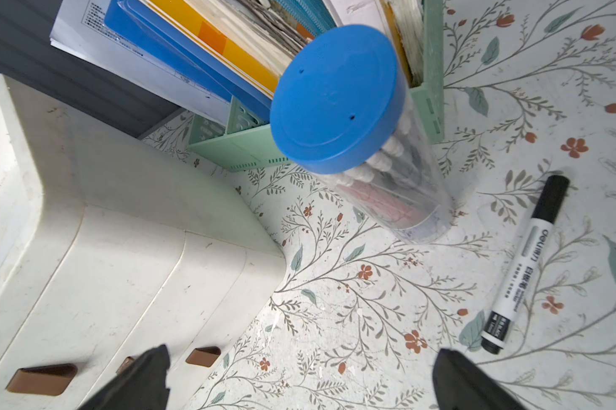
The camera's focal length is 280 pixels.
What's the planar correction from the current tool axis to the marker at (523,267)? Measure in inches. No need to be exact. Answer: Right by 7 in and down by 2 in
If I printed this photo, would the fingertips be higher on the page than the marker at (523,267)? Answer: No
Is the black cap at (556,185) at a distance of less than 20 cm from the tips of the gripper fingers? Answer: No
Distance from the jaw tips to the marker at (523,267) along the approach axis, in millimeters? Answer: Around 118 mm
